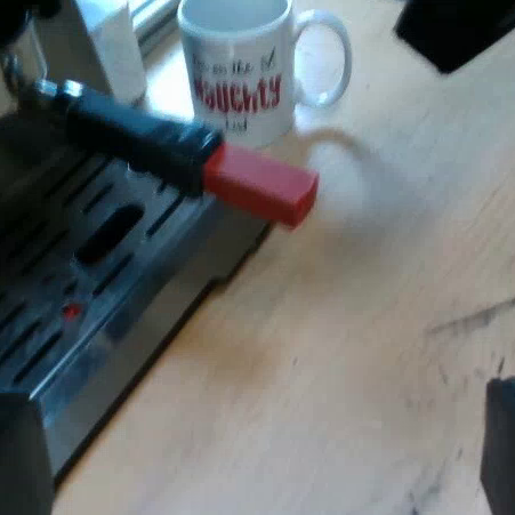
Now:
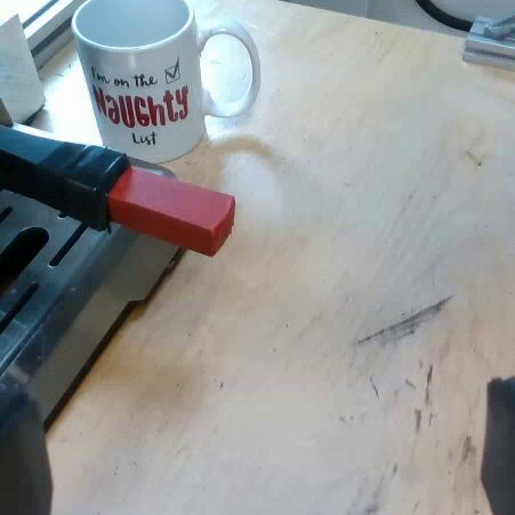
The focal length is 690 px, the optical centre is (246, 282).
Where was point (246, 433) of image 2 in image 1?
[315, 407]
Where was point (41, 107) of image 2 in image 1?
[144, 94]
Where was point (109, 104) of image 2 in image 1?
[206, 91]
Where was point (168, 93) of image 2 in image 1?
[262, 80]
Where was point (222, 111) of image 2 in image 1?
[312, 101]
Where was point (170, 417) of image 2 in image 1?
[245, 387]
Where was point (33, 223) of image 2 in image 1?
[131, 198]
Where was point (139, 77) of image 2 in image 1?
[237, 63]
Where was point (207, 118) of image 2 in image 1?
[297, 107]
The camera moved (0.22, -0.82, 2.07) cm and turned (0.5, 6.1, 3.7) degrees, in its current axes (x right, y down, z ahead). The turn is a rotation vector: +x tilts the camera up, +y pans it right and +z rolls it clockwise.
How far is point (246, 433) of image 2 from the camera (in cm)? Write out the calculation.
In image 1: (315, 407)
Lens distortion: small
With the camera's turn undone = (315, 407) rotated by (-0.5, -6.1, -3.7) degrees = (249, 410)
Shift in y = 410 - 433 = -23 px
Pixels from centre = 410 - 282 = 128 px
Depth = (focal length · move down - pixels from centre · move ahead) / shift = (690 · (-0.82) - 128 · 2.07) / (-23) = (-565.8 - 264.96) / (-23) = -830.76 / (-23) = 36.1 cm
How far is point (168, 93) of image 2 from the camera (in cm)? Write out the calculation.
In image 1: (262, 80)
Lens distortion: small
With the camera's turn undone = (262, 80) rotated by (-0.5, -6.1, -3.7) degrees = (176, 87)
Shift in x = 176 - 168 = 8 px, too small to triangulate
Estimated depth ≈ 46.9 cm
